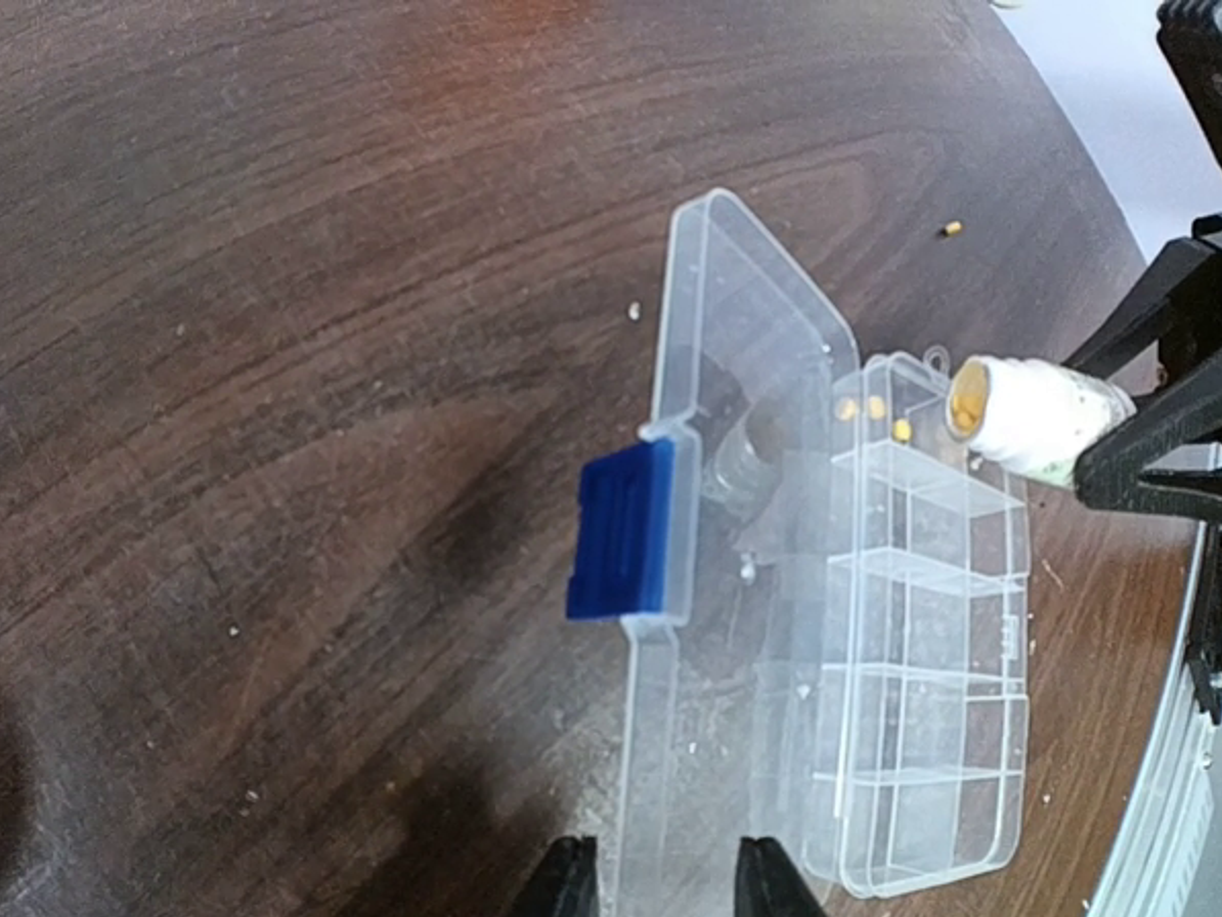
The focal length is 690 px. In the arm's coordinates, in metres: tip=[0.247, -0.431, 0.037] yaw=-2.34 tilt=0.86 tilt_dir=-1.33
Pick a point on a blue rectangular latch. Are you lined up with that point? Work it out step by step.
Blue rectangular latch: pixel (617, 582)
Where the gripper would land if lowered straight down: (589, 837)
Offset right in the picture ≈ -0.013 m (as if seen from straight overhead; perspective puts the point's pixel right of the landing spot)
Offset up in the picture ≈ 0.041 m
Picture right, in the arm's axes = (cos(yaw), sin(yaw)) = (cos(-2.34), sin(-2.34)) = (-0.696, -0.718)
Picture up, in the arm's axes = (-sin(yaw), cos(yaw)) = (0.718, -0.696)
Move = offset right × picture right + offset up × picture up = -0.013 × (-0.696, -0.718) + 0.041 × (0.718, -0.696) = (0.038, -0.019) m
Goal = tip + move = (0.247, -0.431) + (0.038, -0.019) = (0.285, -0.450) m
Distance to move = √(0.038² + (-0.019)²) = 0.042 m
Lined up (within 0.02 m)? 0.042 ≥ 0.02, so no
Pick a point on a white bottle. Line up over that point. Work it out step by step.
White bottle: pixel (1032, 414)
Where the gripper would land if lowered straight down: (589, 837)
Offset right in the picture ≈ 0.088 m
Offset up in the picture ≈ 0.087 m
Picture right, in the arm's axes = (cos(yaw), sin(yaw)) = (cos(-2.34), sin(-2.34)) = (-0.696, -0.718)
Picture up, in the arm's axes = (-sin(yaw), cos(yaw)) = (0.718, -0.696)
Move = offset right × picture right + offset up × picture up = 0.088 × (-0.696, -0.718) + 0.087 × (0.718, -0.696) = (0.001, -0.124) m
Goal = tip + move = (0.247, -0.431) + (0.001, -0.124) = (0.248, -0.555) m
Distance to move = √(0.001² + (-0.124)²) = 0.124 m
Lined up before the move (within 0.02 m)? 0.124 ≥ 0.02, so no
